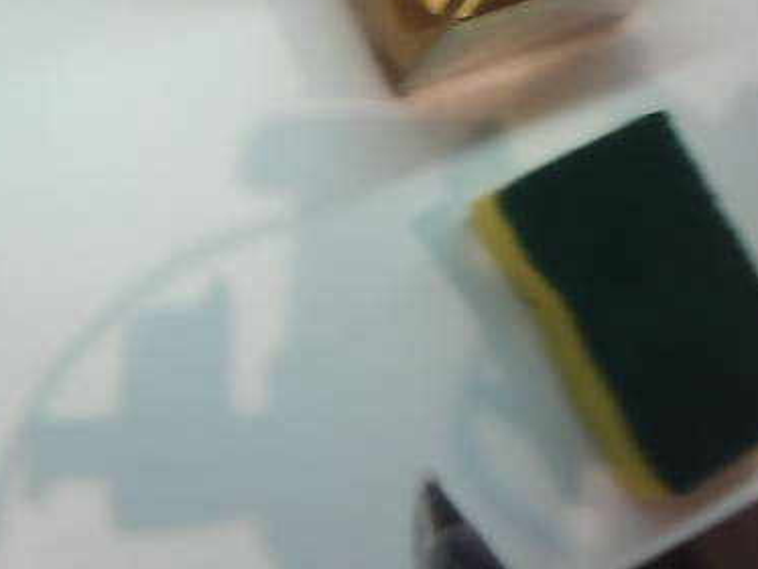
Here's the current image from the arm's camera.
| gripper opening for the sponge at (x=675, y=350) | 6.9 centimeters. |
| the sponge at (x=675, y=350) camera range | 28.2 centimeters. |
